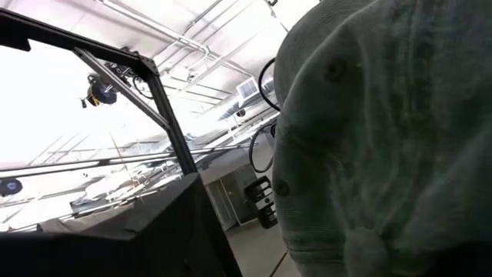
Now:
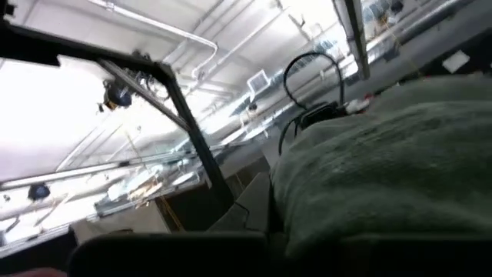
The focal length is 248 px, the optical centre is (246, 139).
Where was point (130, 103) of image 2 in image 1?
[115, 100]
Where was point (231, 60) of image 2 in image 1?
[221, 64]
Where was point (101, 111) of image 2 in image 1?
[84, 106]
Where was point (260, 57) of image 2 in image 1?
[251, 64]
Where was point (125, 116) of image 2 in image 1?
[109, 113]
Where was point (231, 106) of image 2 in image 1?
[219, 111]
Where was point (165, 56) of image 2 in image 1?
[155, 55]
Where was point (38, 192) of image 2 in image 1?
[9, 188]
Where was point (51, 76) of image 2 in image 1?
[31, 66]
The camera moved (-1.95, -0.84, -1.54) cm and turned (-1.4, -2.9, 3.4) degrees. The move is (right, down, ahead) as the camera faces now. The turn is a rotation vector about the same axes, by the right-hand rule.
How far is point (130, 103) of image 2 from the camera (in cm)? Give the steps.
Same point in image 1: (115, 100)
Lens distortion: small
Corrected for the turn = (115, 100) rotated by (1.4, 2.9, -3.4) degrees = (128, 102)
Parallax in x = 128 - 130 = -2 px, too small to triangulate
Depth ≈ 289.5 cm
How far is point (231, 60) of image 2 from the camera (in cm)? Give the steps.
Same point in image 1: (221, 64)
Lens distortion: small
Corrected for the turn = (221, 64) rotated by (1.4, 2.9, -3.4) degrees = (229, 59)
Parallax in x = 229 - 231 = -2 px, too small to triangulate
Depth ≈ 355.5 cm
